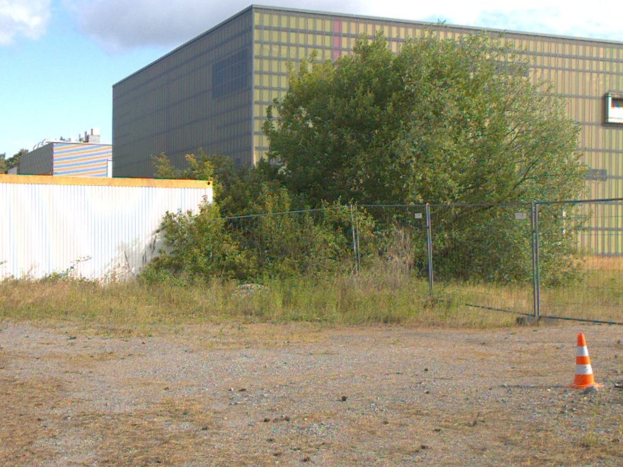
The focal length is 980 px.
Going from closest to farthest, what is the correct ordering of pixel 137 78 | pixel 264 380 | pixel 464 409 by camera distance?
pixel 464 409 → pixel 264 380 → pixel 137 78

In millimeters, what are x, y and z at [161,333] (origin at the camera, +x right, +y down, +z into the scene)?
(-2316, 1476, 14986)

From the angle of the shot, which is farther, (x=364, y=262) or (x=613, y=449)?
(x=364, y=262)

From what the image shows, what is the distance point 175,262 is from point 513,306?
316 inches

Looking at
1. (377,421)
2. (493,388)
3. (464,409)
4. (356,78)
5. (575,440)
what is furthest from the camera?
(356,78)

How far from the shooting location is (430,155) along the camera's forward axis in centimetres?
2478

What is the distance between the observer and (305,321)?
16665mm

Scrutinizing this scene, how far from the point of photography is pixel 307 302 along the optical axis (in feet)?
62.1

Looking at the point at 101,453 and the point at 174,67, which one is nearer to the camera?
the point at 101,453

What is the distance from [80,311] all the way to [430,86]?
1129 centimetres

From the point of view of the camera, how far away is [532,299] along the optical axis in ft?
65.8

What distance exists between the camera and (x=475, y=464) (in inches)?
260

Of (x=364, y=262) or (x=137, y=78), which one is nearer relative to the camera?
(x=364, y=262)

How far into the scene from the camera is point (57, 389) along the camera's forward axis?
9.59 metres

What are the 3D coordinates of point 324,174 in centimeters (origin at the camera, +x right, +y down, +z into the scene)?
(32, -152, 2638)

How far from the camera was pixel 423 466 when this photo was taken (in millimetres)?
6623

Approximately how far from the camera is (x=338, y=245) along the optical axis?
936 inches

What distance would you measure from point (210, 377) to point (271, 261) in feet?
41.3

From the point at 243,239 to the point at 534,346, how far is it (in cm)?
1225

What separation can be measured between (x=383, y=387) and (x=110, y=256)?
14.4 m

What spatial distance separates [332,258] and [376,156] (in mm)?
2844

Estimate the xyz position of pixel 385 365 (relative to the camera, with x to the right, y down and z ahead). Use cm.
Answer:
(85, 146, 1150)

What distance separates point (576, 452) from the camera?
22.6ft
